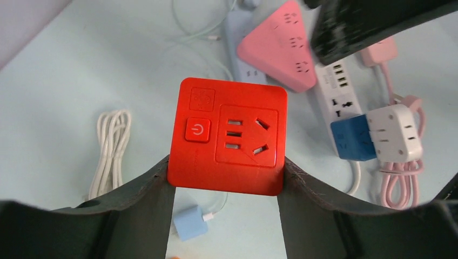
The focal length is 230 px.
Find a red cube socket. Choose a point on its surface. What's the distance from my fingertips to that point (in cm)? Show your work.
Where the fingertips would meet: at (228, 159), depth ≈ 14.9 cm
Red cube socket: at (226, 158), depth ≈ 11.5 cm
Ahead = object depth - fingertip depth = 11.5 - 14.9 = -3.4 cm
Right of the fingertips ≈ 0.0 cm
Down from the fingertips ≈ -0.5 cm
Total distance = sqrt(ahead^2 + right^2 + down^2) = sqrt((-3.4)^2 + 0.0^2 + (-0.5)^2) = 3.4 cm
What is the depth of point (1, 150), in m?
0.409
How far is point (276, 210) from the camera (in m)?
0.387
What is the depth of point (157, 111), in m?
0.407
